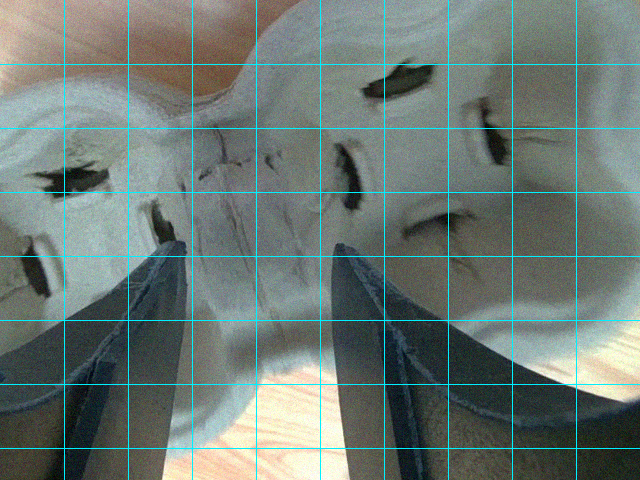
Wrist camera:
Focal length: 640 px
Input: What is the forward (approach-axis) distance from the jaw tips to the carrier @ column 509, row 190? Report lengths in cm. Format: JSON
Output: {"value_cm": 3.2}
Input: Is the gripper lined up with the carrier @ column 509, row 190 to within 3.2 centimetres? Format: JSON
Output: {"value": false}
